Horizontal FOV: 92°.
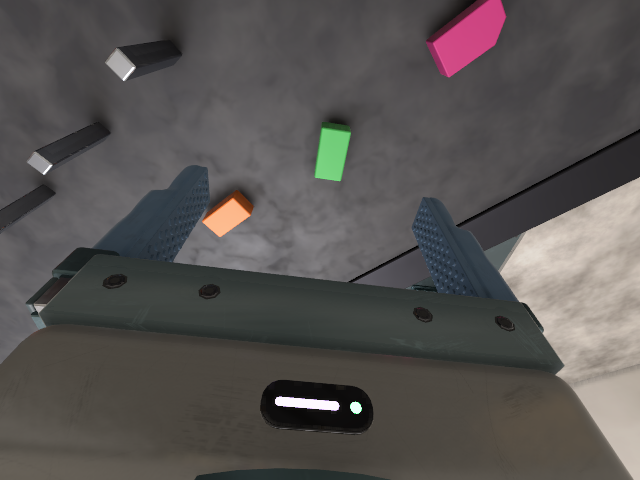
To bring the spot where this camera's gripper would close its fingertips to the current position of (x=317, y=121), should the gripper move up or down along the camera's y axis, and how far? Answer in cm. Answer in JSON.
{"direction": "up", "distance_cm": 10.2}

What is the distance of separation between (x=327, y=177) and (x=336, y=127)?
2.06 inches

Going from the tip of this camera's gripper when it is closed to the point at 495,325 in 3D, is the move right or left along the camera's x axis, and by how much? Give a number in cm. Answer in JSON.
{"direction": "right", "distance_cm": 4.5}

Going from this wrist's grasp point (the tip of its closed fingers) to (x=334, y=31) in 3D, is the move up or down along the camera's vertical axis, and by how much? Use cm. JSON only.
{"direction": "up", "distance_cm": 16.5}

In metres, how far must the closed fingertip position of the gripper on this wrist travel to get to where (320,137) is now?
0.170

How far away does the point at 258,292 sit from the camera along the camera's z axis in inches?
2.85

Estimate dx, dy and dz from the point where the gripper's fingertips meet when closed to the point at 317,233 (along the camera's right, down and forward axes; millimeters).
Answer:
(-1, 13, 244)

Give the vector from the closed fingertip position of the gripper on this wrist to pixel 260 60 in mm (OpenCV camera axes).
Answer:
(-54, -147, 128)

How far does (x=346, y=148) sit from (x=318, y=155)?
30 mm

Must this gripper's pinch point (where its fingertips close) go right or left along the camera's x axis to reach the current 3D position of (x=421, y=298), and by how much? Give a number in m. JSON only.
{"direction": "right", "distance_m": 0.028}

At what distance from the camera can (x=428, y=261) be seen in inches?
5.67

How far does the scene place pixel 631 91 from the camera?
303 millimetres

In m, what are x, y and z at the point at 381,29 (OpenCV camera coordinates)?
(0.055, -0.188, 0.275)

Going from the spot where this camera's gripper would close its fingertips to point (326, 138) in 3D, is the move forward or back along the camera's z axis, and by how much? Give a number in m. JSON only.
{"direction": "forward", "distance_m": 0.148}

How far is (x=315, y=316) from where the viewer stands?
6.9cm

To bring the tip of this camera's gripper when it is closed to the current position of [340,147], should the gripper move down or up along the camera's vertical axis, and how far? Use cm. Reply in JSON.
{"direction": "up", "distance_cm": 7.3}

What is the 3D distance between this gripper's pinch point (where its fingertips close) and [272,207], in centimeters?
22.9

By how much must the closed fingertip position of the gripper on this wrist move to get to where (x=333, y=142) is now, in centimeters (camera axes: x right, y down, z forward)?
(1.6, -7.7, 15.1)

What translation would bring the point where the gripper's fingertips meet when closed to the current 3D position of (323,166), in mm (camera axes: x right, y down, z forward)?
(6, -57, 166)

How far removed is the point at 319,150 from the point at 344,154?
0.086ft
